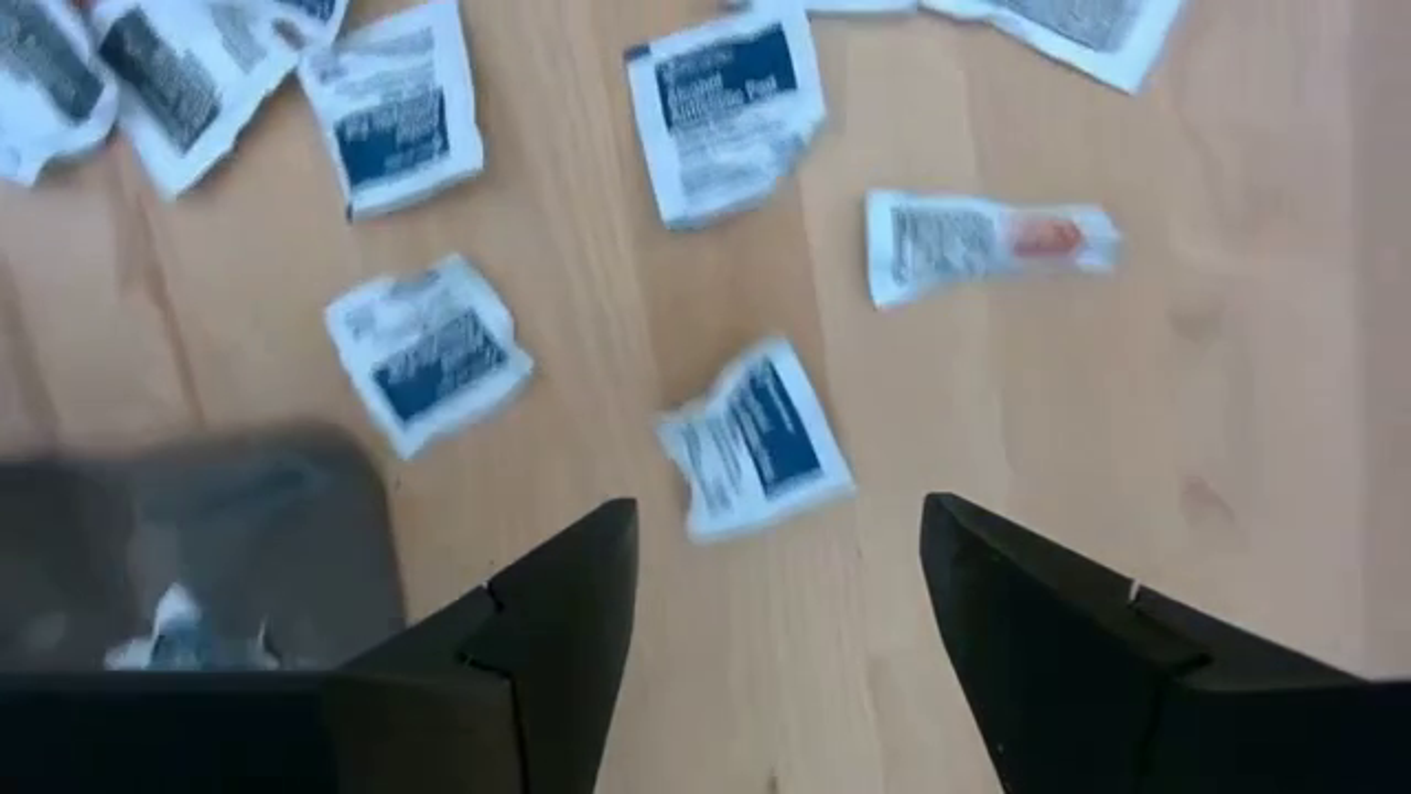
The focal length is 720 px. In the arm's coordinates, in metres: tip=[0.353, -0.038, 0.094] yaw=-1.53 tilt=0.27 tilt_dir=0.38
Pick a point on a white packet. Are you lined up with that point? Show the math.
White packet: pixel (746, 437)
Spot straight below the gripper: (774, 434)
Error right in the picture: about -0.008 m
Error up in the picture: about -0.002 m
Picture right, in the arm's axes = (cos(yaw), sin(yaw)) = (cos(-1.53), sin(-1.53)) = (0.041, -0.999)
Picture up, in the arm's axes = (-sin(yaw), cos(yaw)) = (0.999, 0.041)
Move = error right * picture right + error up * picture up = -0.008 * (0.041, -0.999) + (-0.002) * (0.999, 0.041) = (-0.002, 0.008) m
Goal = tip + move = (0.353, -0.038) + (-0.002, 0.008) = (0.351, -0.030) m
Length of the move = sqrt((-0.002)^2 + 0.008^2) = 0.008 m
Lined up (within 0.02 m)? 0.008 < 0.02, so yes
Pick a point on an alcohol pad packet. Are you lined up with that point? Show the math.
Alcohol pad packet: pixel (722, 78)
Spot straight below the gripper: (774, 434)
Error right in the picture: about -0.014 m
Error up in the picture: about 0.095 m
Picture right, in the arm's axes = (cos(yaw), sin(yaw)) = (cos(-1.53), sin(-1.53)) = (0.041, -0.999)
Picture up, in the arm's axes = (-sin(yaw), cos(yaw)) = (0.999, 0.041)
Move = error right * picture right + error up * picture up = -0.014 * (0.041, -0.999) + 0.095 * (0.999, 0.041) = (0.094, 0.018) m
Goal = tip + move = (0.353, -0.038) + (0.094, 0.018) = (0.447, -0.020) m
Length of the move = sqrt(0.094^2 + 0.018^2) = 0.096 m
Lined up (within 0.02 m)? 0.096 >= 0.02, so no
